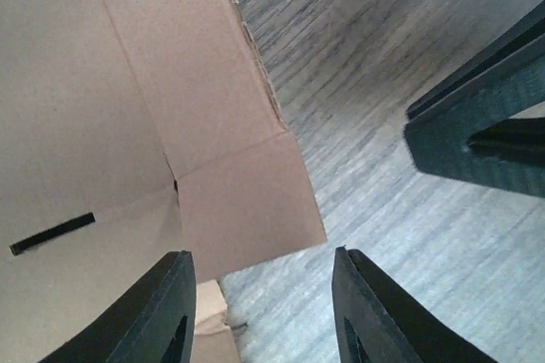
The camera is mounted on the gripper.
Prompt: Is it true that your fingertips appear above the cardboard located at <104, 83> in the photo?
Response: no

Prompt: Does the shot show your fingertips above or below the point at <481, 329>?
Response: above

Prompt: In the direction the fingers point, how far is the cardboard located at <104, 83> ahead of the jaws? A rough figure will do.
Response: 8 cm

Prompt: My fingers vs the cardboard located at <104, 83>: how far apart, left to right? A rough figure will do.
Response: left: 6 cm

